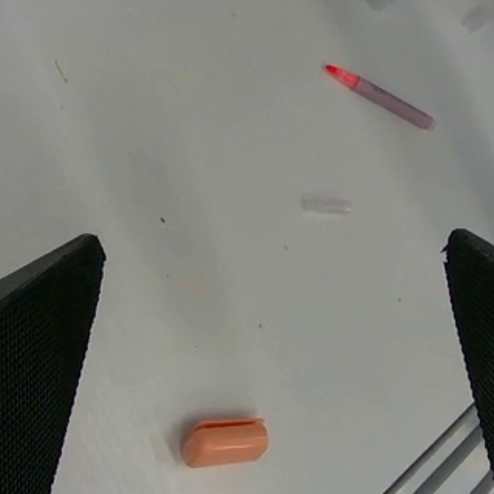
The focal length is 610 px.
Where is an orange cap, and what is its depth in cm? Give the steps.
Pixel: (224, 440)
Edge pixels: (183, 446), (267, 437)
Size in the image = sqrt((267 - 183)^2 + (446 - 437)^2) = 84 px
Actual size: about 4.4 cm
Depth = focal length * actual size / size in the image = 610 * 4.4 / 84 = 32.0 cm
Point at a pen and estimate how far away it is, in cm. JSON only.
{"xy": [365, 88], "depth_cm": 44.7}
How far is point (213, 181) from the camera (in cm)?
36.1
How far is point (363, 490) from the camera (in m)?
0.36
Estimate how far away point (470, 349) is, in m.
0.13
